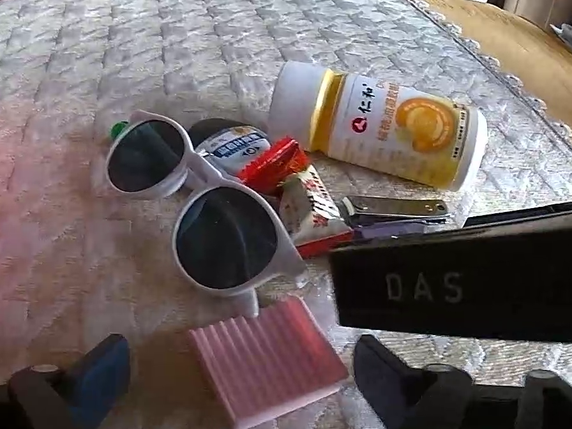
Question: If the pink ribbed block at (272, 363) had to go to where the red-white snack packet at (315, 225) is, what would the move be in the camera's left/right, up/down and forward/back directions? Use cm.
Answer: Right: 2.1 cm, up: 4.7 cm and forward: 4.4 cm.

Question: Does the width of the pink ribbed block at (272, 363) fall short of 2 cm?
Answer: Nope.

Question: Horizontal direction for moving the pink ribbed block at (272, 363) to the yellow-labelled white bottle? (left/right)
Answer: Right.

